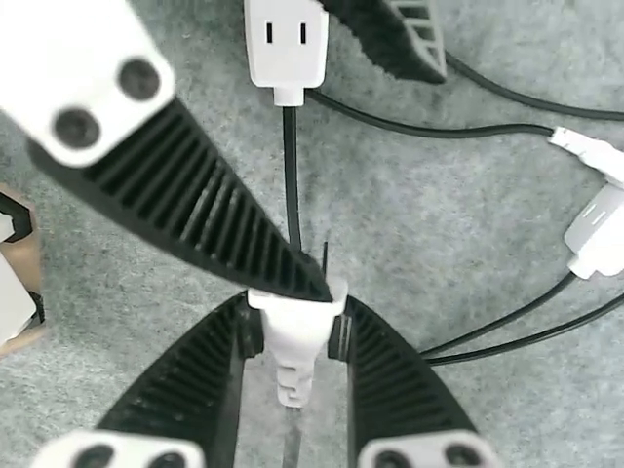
The white two-prong plug at pixel [291, 343] appears at a camera distance of 11.8 cm.
Measured from the camera, the white outlet socket at pixel [288, 41] is 15.3 cm away.
The actual distance between the white outlet socket at pixel [288, 41] and the spot at pixel [52, 359] is close to 22.7 cm.
The spot at pixel [52, 359] sits deeper in the scene than the spot at pixel [163, 447], by 18.6 cm.
